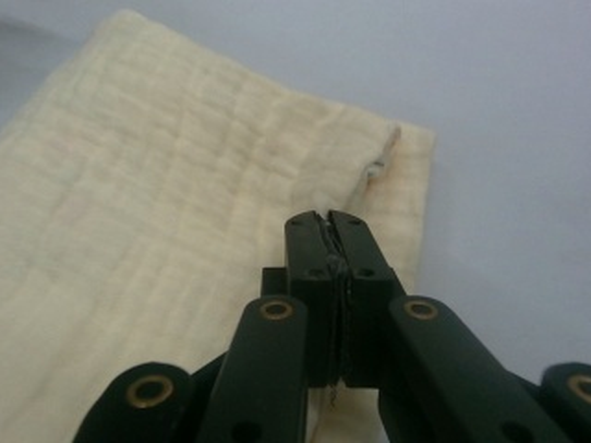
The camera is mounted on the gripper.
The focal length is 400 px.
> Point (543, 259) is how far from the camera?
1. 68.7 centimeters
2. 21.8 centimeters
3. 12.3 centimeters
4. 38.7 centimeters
3
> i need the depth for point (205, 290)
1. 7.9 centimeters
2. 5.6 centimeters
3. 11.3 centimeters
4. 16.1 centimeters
3
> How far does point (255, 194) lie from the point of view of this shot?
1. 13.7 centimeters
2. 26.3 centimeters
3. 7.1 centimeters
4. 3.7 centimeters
1
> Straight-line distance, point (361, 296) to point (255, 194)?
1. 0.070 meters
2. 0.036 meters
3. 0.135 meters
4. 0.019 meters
1
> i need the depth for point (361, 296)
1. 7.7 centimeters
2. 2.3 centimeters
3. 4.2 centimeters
1
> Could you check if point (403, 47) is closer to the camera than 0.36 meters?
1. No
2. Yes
2
